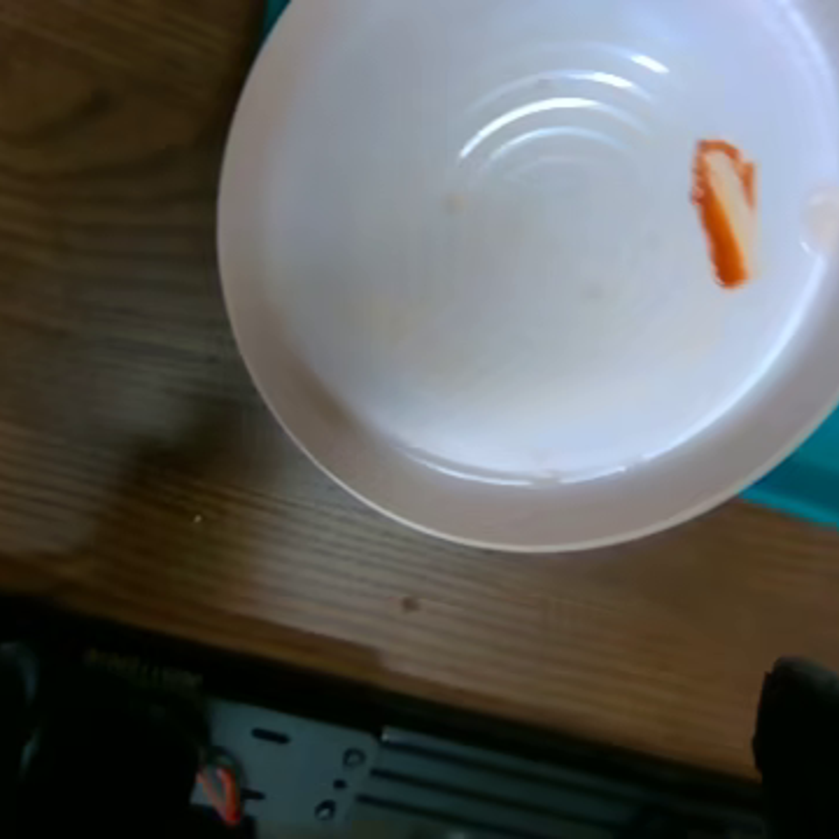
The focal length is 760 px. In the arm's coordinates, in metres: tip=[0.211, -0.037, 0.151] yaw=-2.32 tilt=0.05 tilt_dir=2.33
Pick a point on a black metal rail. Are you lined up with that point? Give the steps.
Black metal rail: pixel (341, 758)
Where the gripper would land: (393, 305)
Gap right in the image ~ -0.019 m
Gap up in the image ~ -0.200 m
Image right, in the arm's axes = (cos(yaw), sin(yaw)) = (cos(-2.32), sin(-2.32)) = (-0.681, -0.732)
Image up, in the arm's axes = (-sin(yaw), cos(yaw)) = (0.732, -0.681)
Move = gap right * image right + gap up * image up = -0.019 * (-0.681, -0.732) + (-0.200) * (0.732, -0.681) = (-0.133, 0.150) m
Goal = tip + move = (0.211, -0.037) + (-0.133, 0.150) = (0.078, 0.113) m
Distance to move = sqrt((-0.133)**2 + 0.150**2) = 0.200 m
Lined up (within 0.02 m)? 0.200 >= 0.02, so no
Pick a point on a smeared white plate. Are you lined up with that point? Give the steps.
Smeared white plate: pixel (551, 278)
Where the gripper would land: (393, 305)
Gap right in the image ~ 0.045 m
Gap up in the image ~ 0.008 m
Image right, in the arm's axes = (cos(yaw), sin(yaw)) = (cos(-2.32), sin(-2.32)) = (-0.681, -0.732)
Image up, in the arm's axes = (-sin(yaw), cos(yaw)) = (0.732, -0.681)
Move = gap right * image right + gap up * image up = 0.045 * (-0.681, -0.732) + 0.008 * (0.732, -0.681) = (-0.025, -0.038) m
Goal = tip + move = (0.211, -0.037) + (-0.025, -0.038) = (0.186, -0.075) m
Distance to move = sqrt((-0.025)**2 + (-0.038)**2) = 0.045 m
Lined up (within 0.02 m)? 0.045 >= 0.02, so no
